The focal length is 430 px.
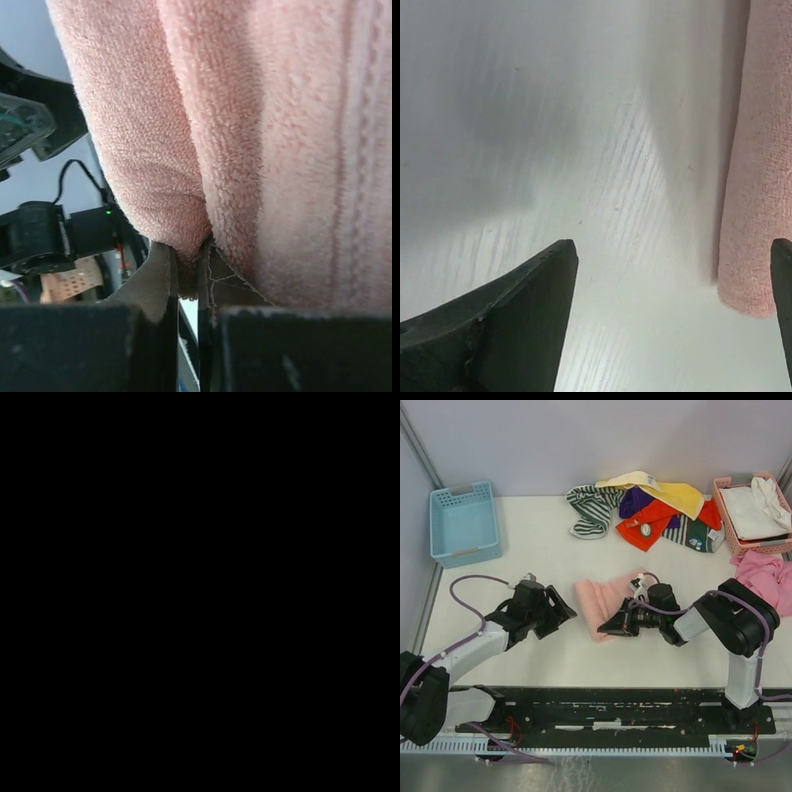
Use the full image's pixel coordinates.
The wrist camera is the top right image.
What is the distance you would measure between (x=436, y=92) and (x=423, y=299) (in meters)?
0.075

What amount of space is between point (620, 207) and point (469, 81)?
7.9 cm

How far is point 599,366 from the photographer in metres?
0.221

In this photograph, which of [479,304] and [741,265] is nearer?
[479,304]

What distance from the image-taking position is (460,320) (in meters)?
0.086

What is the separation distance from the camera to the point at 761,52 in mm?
167

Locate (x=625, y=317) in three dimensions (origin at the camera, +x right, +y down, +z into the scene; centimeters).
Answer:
(1.5, 6.1, 21.6)

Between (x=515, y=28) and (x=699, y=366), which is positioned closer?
(x=515, y=28)

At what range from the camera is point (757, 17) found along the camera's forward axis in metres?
0.164

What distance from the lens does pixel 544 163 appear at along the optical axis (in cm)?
16.7

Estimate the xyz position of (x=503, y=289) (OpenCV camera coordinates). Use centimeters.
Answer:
(-2.0, 2.2, 10.3)

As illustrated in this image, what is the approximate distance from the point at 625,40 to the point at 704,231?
0.349ft

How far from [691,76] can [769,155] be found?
0.161 feet

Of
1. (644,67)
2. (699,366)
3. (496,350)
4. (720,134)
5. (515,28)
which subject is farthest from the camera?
(699,366)

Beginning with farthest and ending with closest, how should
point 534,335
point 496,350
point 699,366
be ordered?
1. point 699,366
2. point 534,335
3. point 496,350

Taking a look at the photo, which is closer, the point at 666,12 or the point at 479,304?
the point at 479,304

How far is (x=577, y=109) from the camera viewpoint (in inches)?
6.49

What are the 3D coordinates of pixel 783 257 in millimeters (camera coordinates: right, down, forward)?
(56, 19, 120)

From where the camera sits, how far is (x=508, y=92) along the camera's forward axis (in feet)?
0.500

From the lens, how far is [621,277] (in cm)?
20.5

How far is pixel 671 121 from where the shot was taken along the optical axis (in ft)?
0.605

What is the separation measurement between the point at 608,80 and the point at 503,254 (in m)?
0.079

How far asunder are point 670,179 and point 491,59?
92mm
